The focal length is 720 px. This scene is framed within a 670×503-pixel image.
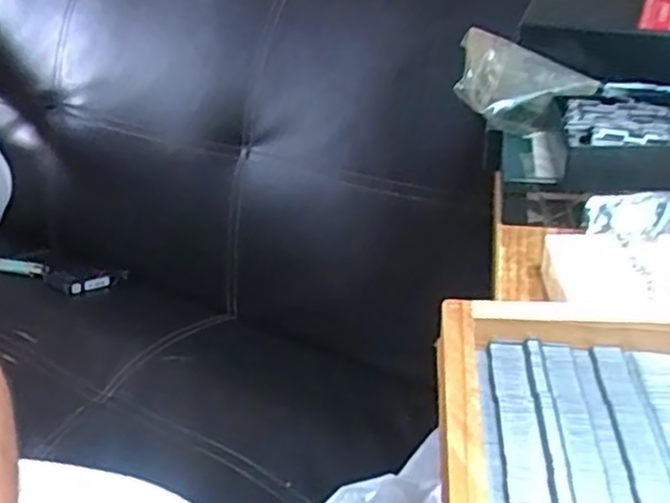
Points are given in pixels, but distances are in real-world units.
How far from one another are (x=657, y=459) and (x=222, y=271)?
0.78m

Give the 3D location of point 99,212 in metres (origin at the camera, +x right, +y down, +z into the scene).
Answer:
(-0.356, -0.058, 1.081)

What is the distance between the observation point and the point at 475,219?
738 mm

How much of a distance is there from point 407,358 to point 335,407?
0.10 metres

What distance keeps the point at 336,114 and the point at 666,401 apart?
61.5 cm

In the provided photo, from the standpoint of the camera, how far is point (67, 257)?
1125mm

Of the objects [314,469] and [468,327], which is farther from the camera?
[314,469]

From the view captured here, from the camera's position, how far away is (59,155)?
112.3cm

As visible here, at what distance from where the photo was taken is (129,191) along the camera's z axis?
3.409ft

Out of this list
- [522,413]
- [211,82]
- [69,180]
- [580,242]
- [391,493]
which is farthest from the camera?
[69,180]

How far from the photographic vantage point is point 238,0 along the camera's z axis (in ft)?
3.09

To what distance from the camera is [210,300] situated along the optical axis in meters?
1.00

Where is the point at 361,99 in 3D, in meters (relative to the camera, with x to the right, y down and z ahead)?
(0.030, -0.172, 0.810)

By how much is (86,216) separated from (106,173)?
0.09 m

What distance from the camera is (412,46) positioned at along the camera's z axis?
765 millimetres

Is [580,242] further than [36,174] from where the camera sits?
No

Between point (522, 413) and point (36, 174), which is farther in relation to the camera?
point (36, 174)

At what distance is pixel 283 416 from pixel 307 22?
465 millimetres

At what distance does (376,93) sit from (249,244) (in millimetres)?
266

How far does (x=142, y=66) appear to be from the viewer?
101.8cm

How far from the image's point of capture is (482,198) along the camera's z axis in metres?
0.72

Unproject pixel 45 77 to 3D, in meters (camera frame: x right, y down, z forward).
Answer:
(-0.453, -0.271, 1.118)

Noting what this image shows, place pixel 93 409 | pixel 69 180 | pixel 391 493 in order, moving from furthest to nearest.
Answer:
pixel 69 180 → pixel 93 409 → pixel 391 493
